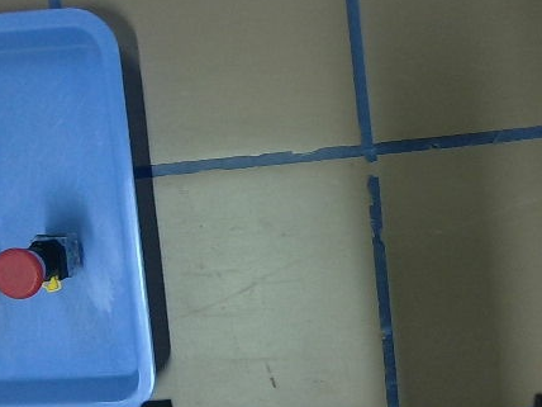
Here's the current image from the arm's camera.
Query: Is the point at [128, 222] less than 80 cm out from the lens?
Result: Yes.
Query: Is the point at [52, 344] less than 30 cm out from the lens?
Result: No.
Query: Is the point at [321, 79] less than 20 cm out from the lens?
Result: No.
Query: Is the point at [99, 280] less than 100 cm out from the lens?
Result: Yes.
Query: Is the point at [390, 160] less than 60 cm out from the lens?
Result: Yes.
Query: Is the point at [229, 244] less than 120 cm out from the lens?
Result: Yes.
